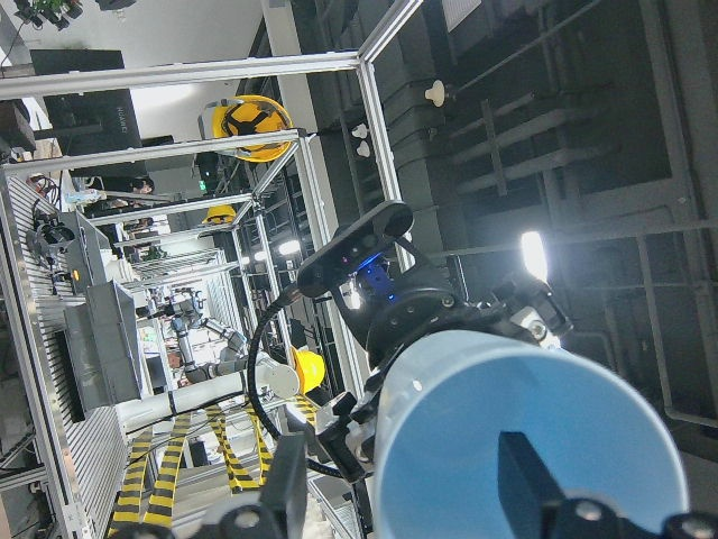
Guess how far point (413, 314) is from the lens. 30 cm
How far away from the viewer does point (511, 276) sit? 26 cm
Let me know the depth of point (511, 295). 25 cm
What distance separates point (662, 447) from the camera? 14 cm
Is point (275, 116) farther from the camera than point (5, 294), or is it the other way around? point (275, 116)
